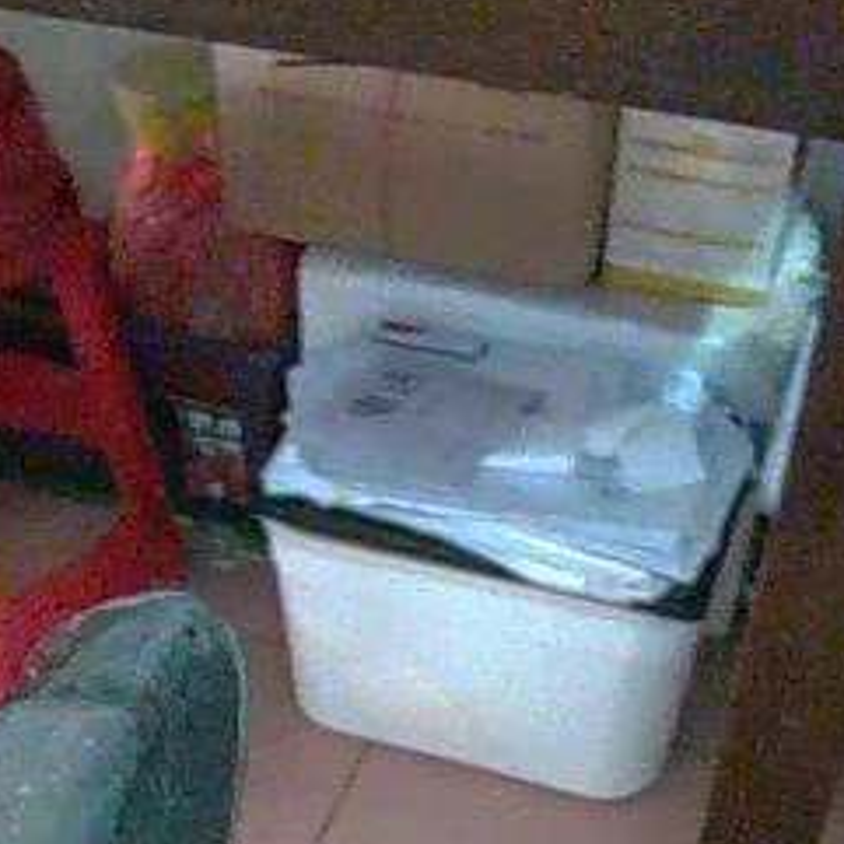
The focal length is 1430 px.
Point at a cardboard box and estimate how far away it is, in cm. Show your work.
Location: (414, 169)
Edges: (225, 140), (602, 199)
Size in pixels = sqrt((602 - 225)^2 + (199 - 140)^2) = 382 px
Actual size ≈ 29.4 cm
Depth = focal length * actual size / size in pixels = 1430 * 29.4 / 382 = 110.1 cm
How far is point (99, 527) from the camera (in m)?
1.277
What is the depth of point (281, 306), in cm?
120.7
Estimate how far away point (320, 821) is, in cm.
106.8
